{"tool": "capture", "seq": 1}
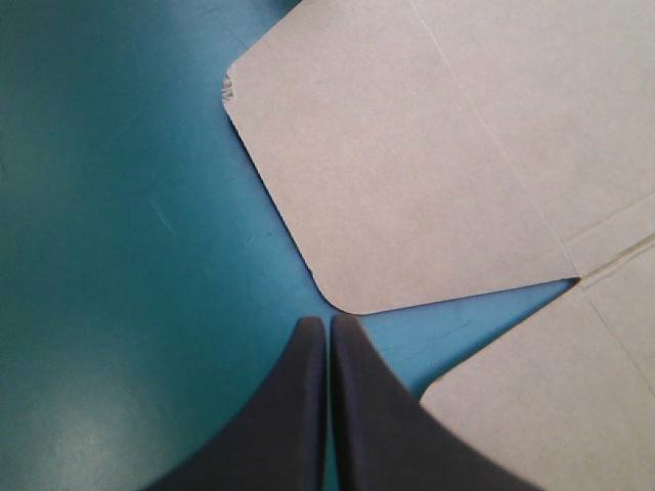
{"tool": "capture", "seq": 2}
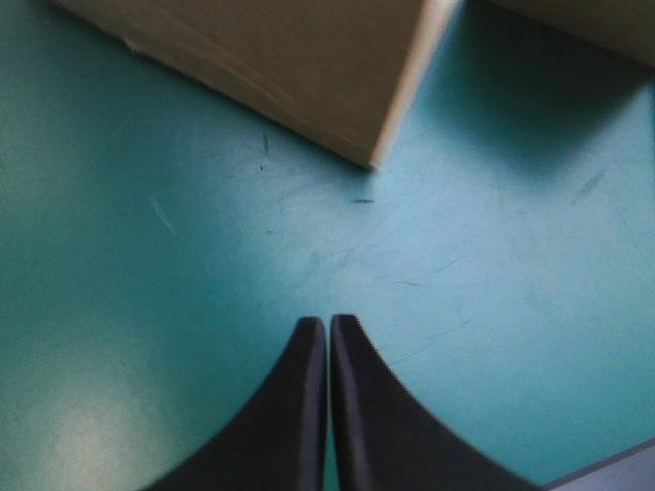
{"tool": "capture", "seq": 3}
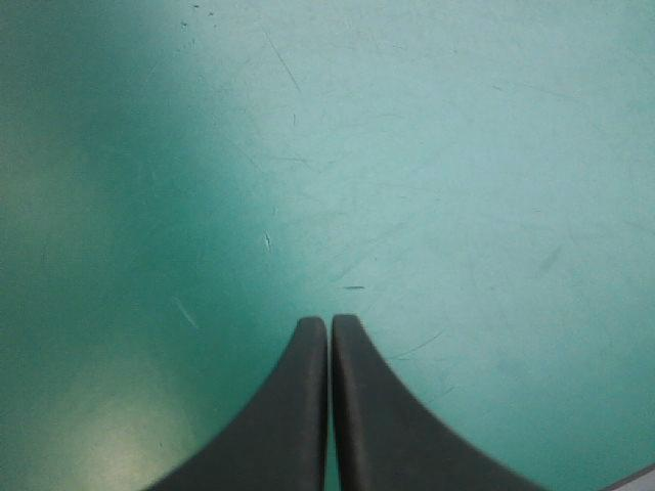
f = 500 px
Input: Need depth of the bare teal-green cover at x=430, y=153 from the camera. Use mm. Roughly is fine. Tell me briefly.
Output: The depth is 275 mm.
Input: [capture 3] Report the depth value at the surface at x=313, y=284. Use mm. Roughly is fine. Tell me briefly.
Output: Roughly 259 mm.
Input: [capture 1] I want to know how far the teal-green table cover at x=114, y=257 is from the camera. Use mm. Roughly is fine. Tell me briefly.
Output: Estimated at 213 mm.
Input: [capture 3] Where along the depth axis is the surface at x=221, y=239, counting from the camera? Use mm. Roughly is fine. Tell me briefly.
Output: The surface at x=221, y=239 sits about 266 mm away.
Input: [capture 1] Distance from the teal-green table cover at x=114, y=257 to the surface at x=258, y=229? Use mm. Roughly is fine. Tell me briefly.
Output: I'd say 61 mm.
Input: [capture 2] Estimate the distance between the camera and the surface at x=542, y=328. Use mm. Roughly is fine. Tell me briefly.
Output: The depth is 210 mm.
